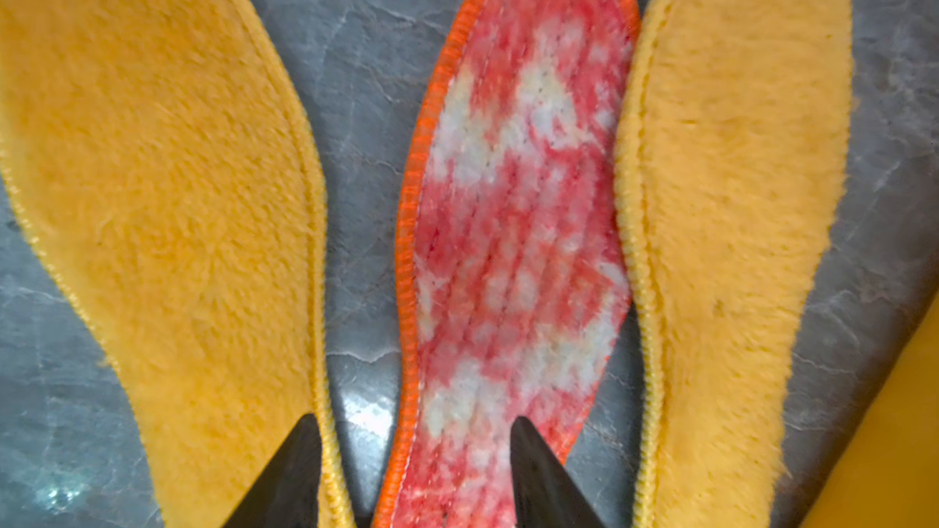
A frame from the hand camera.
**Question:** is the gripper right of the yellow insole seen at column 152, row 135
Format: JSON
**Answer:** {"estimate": true}

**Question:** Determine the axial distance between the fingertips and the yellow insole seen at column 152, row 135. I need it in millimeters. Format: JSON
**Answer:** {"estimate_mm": 34}

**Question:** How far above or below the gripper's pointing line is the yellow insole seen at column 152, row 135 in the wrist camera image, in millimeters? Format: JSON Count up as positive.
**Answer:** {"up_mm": 63}

